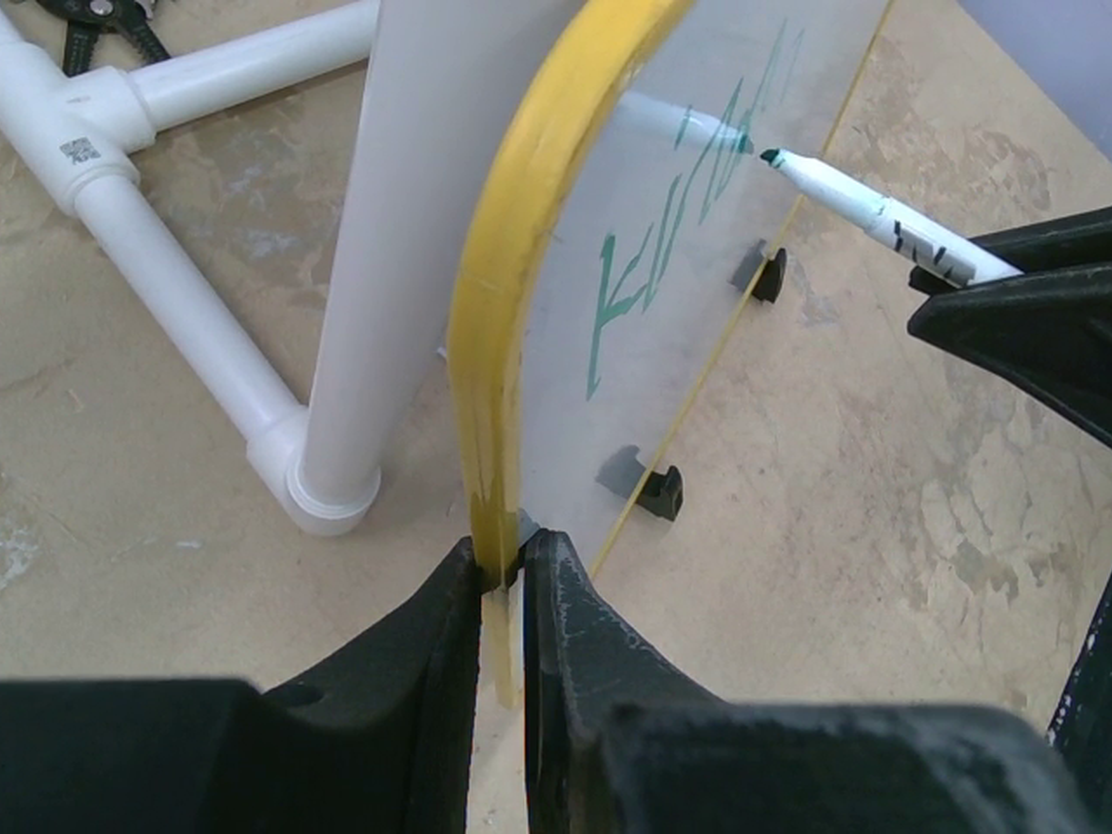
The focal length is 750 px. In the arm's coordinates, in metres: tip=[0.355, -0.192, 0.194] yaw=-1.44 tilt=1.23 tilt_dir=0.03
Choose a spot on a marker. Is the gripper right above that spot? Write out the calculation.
Marker: at (893, 225)
Where the gripper would land: (408, 635)
Gap right in the picture ≈ 0.084 m
Gap up in the picture ≈ 0.077 m
Picture right, in the arm's axes = (cos(yaw), sin(yaw)) = (cos(-1.44), sin(-1.44)) = (0.130, -0.991)
Picture up, in the arm's axes = (-sin(yaw), cos(yaw)) = (0.991, 0.130)
Move = gap right × picture right + gap up × picture up = 0.084 × (0.130, -0.991) + 0.077 × (0.991, 0.130) = (0.087, -0.073) m
Target = tip + move = (0.355, -0.192) + (0.087, -0.073) = (0.442, -0.265) m
Length of the move = √(0.087² + (-0.073)²) = 0.114 m
Lined up (within 0.02 m)? 0.114 ≥ 0.02, so no
